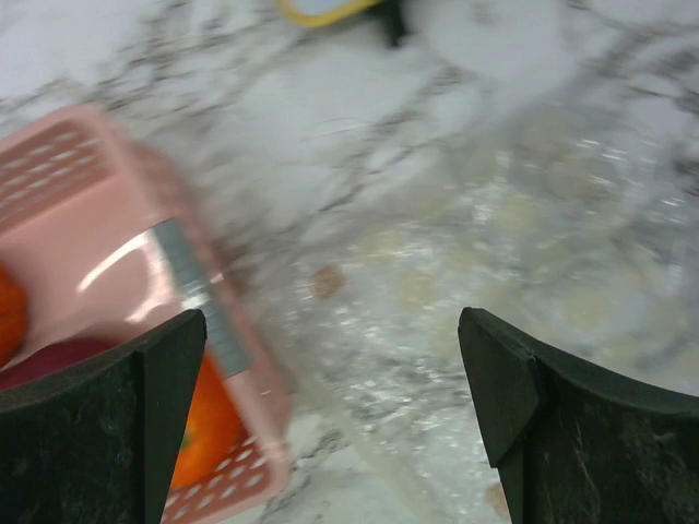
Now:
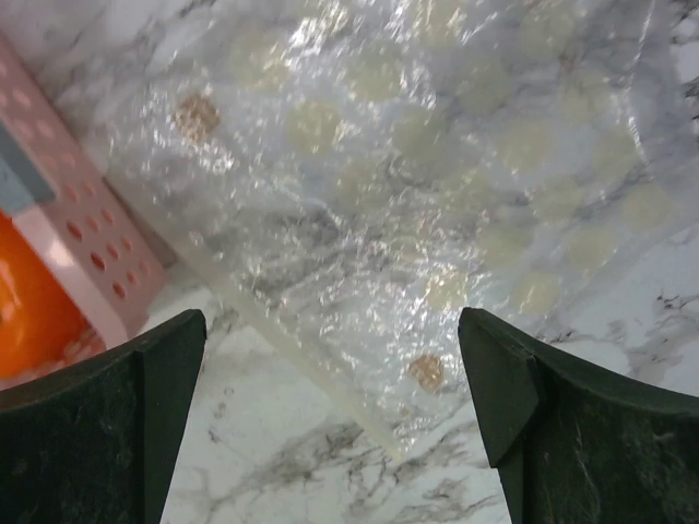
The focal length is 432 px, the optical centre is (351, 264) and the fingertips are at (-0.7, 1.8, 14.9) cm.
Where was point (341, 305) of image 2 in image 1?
[428, 434]
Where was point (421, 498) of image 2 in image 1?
out of view
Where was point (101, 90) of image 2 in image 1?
[259, 260]
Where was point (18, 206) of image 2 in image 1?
[233, 373]
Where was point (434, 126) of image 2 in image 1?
[510, 291]
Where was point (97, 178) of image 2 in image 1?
[250, 325]
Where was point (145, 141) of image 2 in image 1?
[287, 298]
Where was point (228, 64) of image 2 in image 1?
[353, 246]
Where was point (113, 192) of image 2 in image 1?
[257, 334]
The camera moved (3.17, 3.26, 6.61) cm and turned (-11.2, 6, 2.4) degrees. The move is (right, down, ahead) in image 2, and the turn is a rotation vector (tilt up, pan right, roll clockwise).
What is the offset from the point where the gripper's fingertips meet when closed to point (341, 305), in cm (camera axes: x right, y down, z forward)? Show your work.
Same point in image 1: (428, 434)
Lens distortion: small
Without the rotation = (428, 434) rotated by (11.2, -6, -2.4) degrees = (384, 339)
Shift in x = 384 - 341 = 43 px
Pixels from centre = 384 - 351 = 33 px
Depth = (focal length · move right - pixels from centre · move ahead) / shift = (432 · 3.17 - 33 · 6.61) / 43 = (1369.44 - 218.13) / 43 = 1151.31 / 43 = 26.8 cm
Right of the camera = (x - centre x) · depth / focal length = (341 - 351) · 26.8 / 432 = -0.6 cm
Down from the camera = (y - centre y) · depth / focal length = (305 - 264) · 26.8 / 432 = 2.5 cm
From the fingertips = (right, down, depth) - fingertips = (-0.6, 2.5, 26.8) - (-0.7, 1.8, 14.9) = (0.1, 0.7, 11.9) cm
Between the fingers? no
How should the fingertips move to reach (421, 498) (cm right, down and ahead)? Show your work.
Same point in image 1: out of view, so can't triangulate
Estimated depth ≈ 31.7 cm
Right of the camera ≈ 5.2 cm
Down from the camera ≈ 17.4 cm
From the fingertips = (right, down, depth) - fingertips = (5.2, 17.4, 31.7) - (-0.7, 1.8, 14.9) = (5.9, 15.6, 16.8) cm
Between the fingers? no
